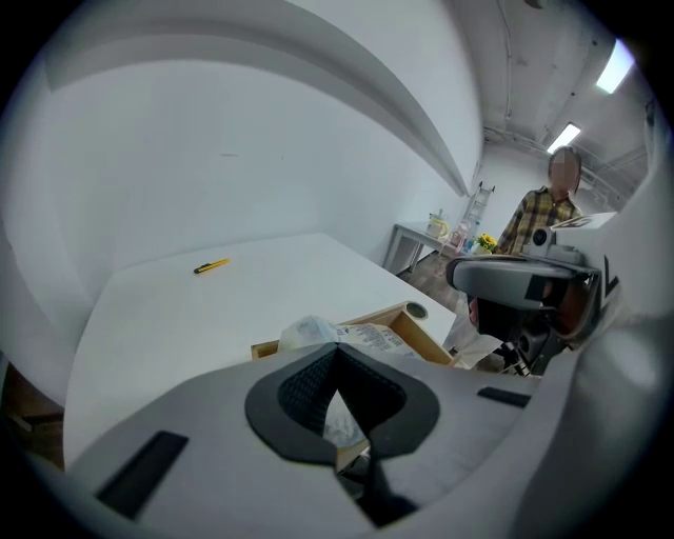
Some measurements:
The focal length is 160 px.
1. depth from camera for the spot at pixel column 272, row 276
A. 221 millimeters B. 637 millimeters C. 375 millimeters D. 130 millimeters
C
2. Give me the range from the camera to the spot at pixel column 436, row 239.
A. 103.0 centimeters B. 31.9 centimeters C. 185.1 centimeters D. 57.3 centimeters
A
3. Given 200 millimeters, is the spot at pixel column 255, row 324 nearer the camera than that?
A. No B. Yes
A
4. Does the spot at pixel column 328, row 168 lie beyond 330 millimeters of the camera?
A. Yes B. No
A
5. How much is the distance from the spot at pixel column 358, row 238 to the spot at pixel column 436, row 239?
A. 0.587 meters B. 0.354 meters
A
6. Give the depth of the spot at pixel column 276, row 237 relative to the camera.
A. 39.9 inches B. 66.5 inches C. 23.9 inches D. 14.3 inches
C
